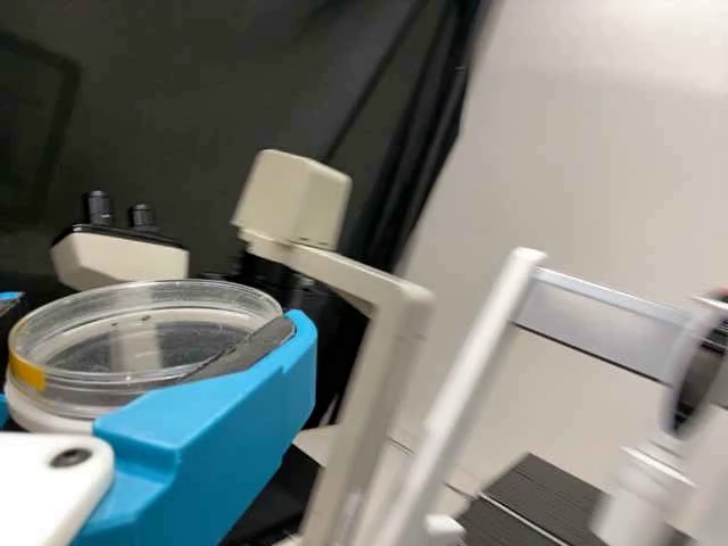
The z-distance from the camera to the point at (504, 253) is 36 inches.
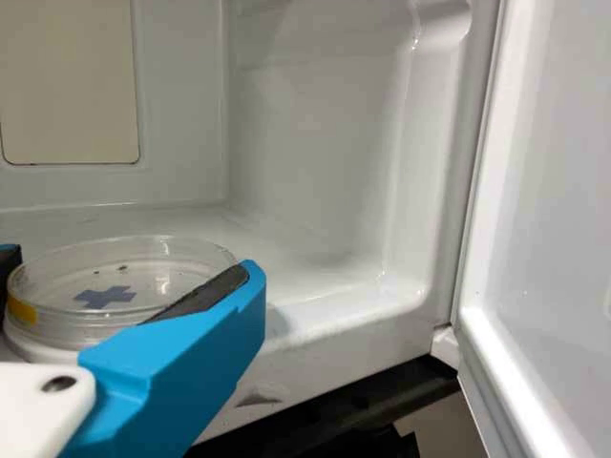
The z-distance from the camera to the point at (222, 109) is 14 inches.
